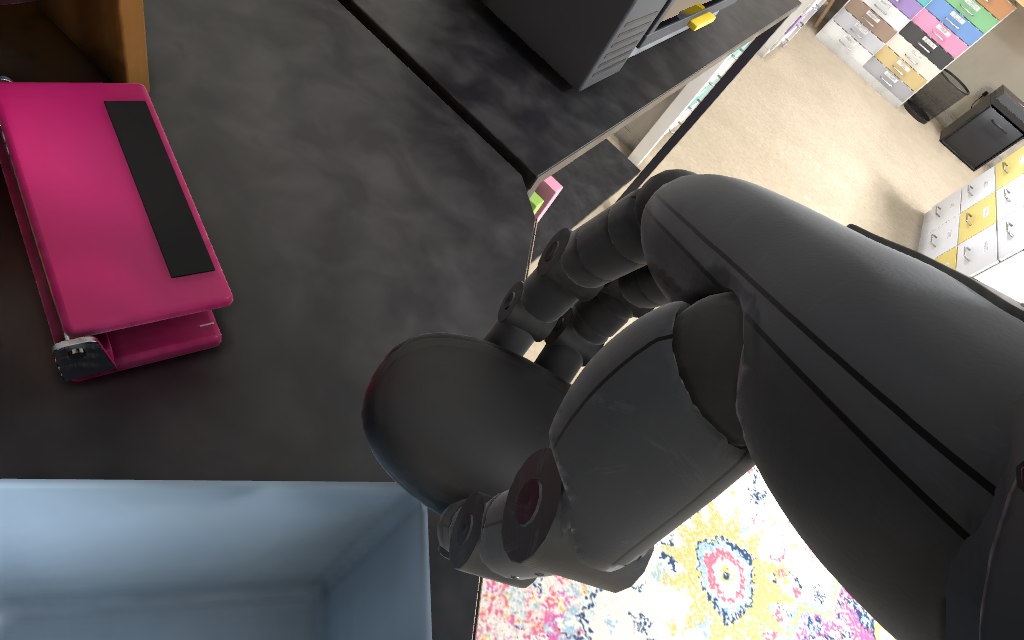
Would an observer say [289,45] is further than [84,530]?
Yes

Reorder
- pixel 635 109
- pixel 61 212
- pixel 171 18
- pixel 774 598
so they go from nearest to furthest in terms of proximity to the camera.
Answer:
pixel 61 212 < pixel 171 18 < pixel 635 109 < pixel 774 598

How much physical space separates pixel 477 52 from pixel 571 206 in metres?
0.881

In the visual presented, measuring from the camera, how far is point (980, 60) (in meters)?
3.918

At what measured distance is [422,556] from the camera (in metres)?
0.208

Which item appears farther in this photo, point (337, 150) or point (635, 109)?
point (635, 109)

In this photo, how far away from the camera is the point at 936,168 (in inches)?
141.30

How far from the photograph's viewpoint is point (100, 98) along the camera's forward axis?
1.013 feet

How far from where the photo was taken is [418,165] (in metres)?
0.459

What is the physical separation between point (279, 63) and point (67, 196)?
0.231 metres

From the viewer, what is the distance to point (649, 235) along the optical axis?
0.379 feet

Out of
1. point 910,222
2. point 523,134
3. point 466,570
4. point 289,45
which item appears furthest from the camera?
point 910,222

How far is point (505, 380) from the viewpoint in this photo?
0.175 m

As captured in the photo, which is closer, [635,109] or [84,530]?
[84,530]

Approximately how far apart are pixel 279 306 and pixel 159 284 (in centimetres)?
7.8

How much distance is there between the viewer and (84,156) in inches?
11.31

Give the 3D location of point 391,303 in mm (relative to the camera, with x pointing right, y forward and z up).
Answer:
(-82, 379, 11)

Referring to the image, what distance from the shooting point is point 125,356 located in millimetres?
281

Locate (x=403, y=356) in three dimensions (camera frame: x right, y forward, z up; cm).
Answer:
(-3.3, 17.2, -1.1)

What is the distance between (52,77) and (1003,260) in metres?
2.727

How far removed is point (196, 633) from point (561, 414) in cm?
23.7

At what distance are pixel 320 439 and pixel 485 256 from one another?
19.2 cm

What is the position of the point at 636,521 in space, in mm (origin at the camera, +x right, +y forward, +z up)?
(21, 93, -34)
